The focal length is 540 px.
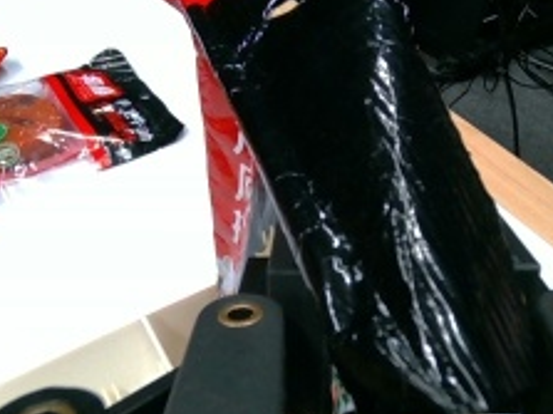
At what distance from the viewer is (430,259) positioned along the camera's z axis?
0.067m

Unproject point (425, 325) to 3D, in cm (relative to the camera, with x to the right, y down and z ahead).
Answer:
(1.8, 1.4, 6.4)

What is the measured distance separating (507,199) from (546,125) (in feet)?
4.336

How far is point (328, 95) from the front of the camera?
0.081m

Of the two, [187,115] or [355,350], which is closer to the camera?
[355,350]

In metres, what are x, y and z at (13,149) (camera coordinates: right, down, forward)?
(-0.161, -0.036, 0.350)

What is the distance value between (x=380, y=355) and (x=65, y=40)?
0.478 meters

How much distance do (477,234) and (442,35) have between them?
167.1 cm

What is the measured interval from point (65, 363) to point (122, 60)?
27.9cm

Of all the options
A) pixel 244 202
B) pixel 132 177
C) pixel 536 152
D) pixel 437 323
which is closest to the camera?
pixel 437 323

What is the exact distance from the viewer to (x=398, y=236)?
0.069 meters

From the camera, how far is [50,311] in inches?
11.45

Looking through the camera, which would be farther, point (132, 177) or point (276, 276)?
point (132, 177)

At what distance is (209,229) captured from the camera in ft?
1.086

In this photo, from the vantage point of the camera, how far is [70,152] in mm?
361

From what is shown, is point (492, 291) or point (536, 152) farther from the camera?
point (536, 152)

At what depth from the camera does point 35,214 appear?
1.105ft

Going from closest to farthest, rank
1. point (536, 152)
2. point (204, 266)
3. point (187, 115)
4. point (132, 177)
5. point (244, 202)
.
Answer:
1. point (244, 202)
2. point (204, 266)
3. point (132, 177)
4. point (187, 115)
5. point (536, 152)

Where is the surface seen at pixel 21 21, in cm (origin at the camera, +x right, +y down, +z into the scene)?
(-22.3, -16.4, 49.2)

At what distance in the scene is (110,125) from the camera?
0.380 metres

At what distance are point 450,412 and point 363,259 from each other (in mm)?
21

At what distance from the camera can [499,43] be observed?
1613mm

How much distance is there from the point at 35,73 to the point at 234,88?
1.321ft
